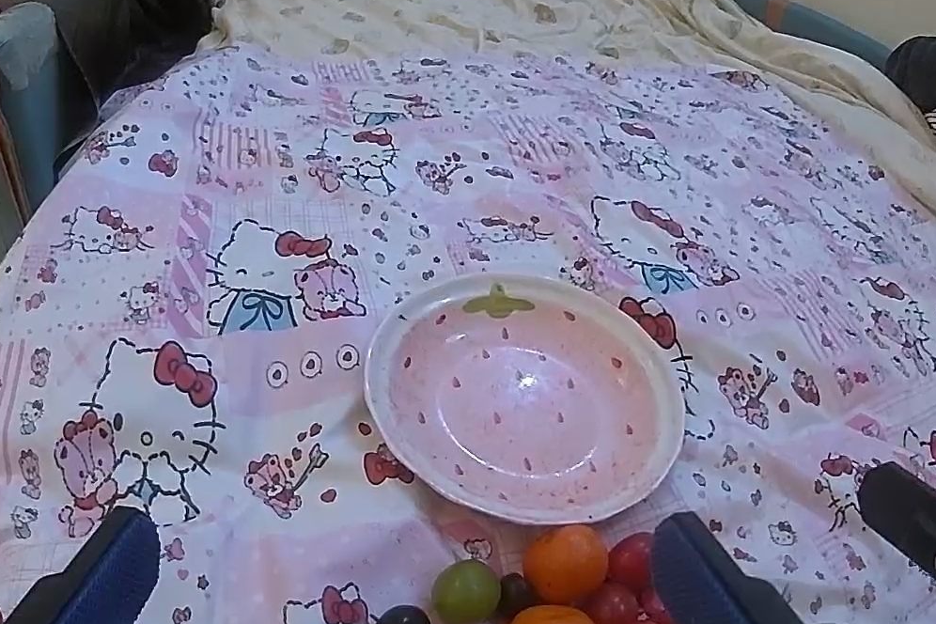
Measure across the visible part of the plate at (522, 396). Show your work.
Physical size ≈ 19.8 cm
Edge pixels: (371, 342), (677, 452)
Size in the image = √((677 − 371)² + (452 − 342)²) = 325 px
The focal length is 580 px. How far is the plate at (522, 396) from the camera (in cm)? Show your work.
Depth = focal length × physical size / size in the image = 580 × 19.8 / 325 = 35.3 cm
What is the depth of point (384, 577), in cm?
26.4
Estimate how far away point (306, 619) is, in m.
0.240
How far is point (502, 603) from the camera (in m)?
0.255
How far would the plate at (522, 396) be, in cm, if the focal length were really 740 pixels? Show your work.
Depth = focal length × physical size / size in the image = 740 × 19.8 / 325 = 45.1 cm
